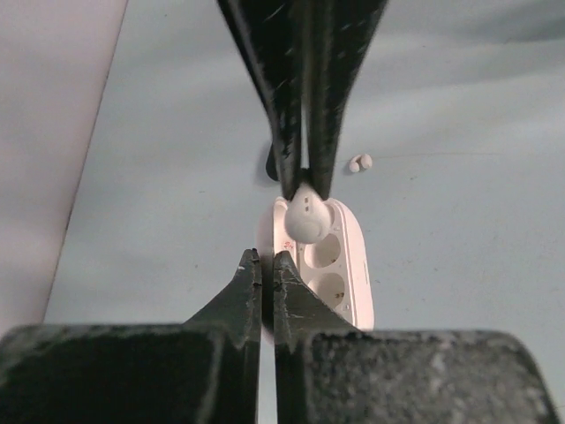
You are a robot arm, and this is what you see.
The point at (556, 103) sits 16.5 in from the camera.
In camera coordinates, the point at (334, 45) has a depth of 3.6 in.
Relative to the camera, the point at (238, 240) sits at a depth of 19.5 in.
